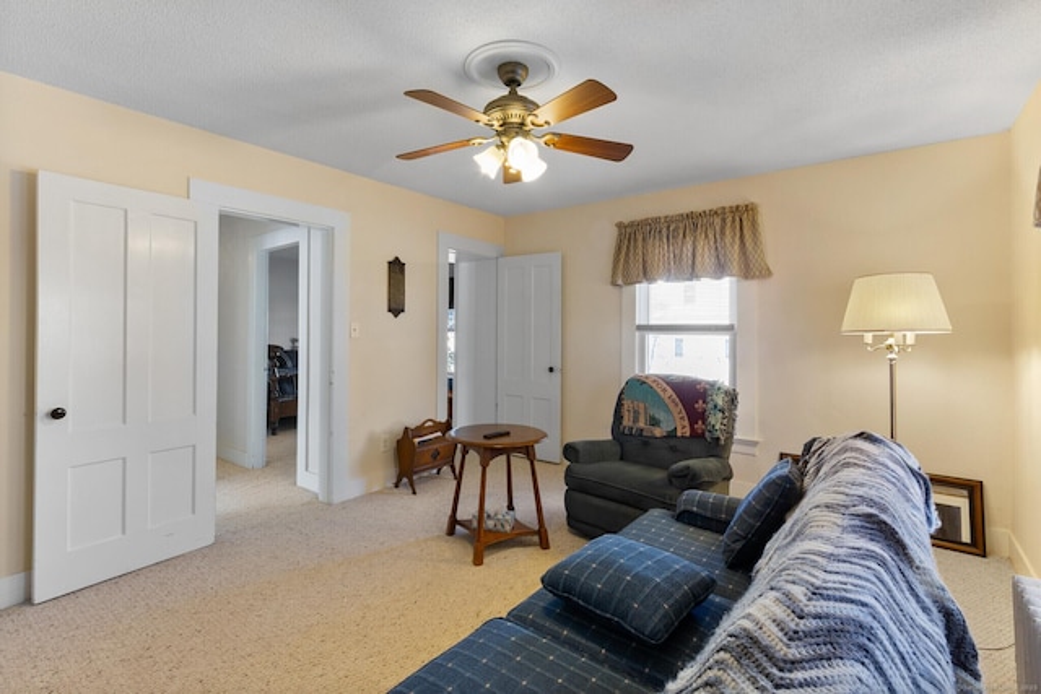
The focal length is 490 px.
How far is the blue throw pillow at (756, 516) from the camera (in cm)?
171.4
